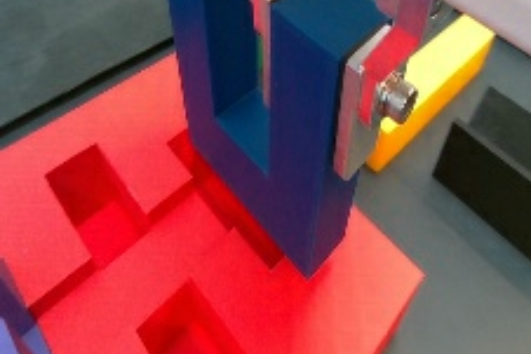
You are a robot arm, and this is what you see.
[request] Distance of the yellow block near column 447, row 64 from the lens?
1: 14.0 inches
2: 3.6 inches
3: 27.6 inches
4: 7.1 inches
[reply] 1
